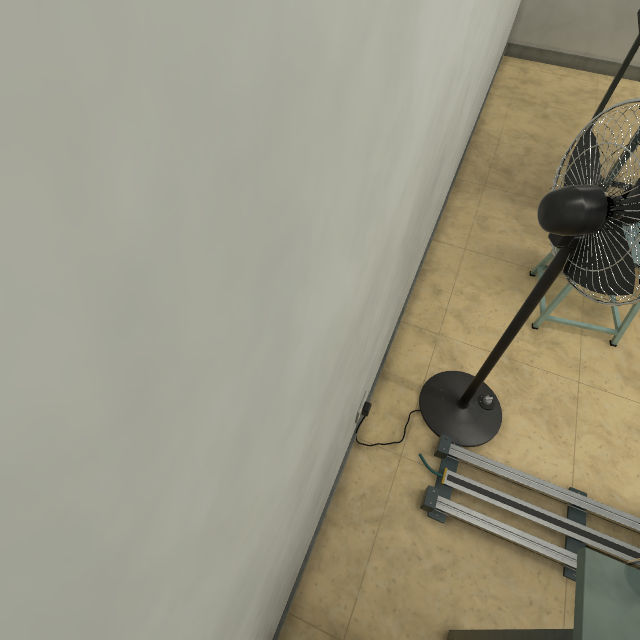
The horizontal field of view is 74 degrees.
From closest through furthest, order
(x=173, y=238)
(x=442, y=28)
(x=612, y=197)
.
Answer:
1. (x=173, y=238)
2. (x=442, y=28)
3. (x=612, y=197)

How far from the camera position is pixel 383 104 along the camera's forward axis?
326mm

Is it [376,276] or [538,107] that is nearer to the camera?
[376,276]

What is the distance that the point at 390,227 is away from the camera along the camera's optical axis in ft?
1.976

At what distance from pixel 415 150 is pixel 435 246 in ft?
5.715

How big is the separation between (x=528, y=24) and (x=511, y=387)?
335.7cm

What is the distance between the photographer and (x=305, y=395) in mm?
425

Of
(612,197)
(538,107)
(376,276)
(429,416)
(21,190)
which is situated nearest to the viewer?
(21,190)

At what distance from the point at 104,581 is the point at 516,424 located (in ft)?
5.735

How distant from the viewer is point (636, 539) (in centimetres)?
142.2

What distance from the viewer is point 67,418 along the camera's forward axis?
4.53 inches

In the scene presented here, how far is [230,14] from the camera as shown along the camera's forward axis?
0.402 feet

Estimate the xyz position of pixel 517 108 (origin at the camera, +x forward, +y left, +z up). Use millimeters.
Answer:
(3149, -1476, 1581)

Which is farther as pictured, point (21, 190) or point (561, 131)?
point (561, 131)

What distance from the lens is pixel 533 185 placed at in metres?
2.586

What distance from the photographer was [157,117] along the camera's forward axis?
4.29 inches

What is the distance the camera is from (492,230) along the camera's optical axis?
2331 mm

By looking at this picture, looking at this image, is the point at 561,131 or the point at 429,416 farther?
the point at 561,131

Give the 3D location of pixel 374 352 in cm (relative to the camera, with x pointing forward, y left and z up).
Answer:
(114.8, -14.8, -8.9)

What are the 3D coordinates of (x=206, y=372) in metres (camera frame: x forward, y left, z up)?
(0.188, 0.051, -0.023)

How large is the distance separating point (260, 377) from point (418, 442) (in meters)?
1.465

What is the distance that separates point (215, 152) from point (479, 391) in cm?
174.8

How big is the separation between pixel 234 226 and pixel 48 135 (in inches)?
3.40
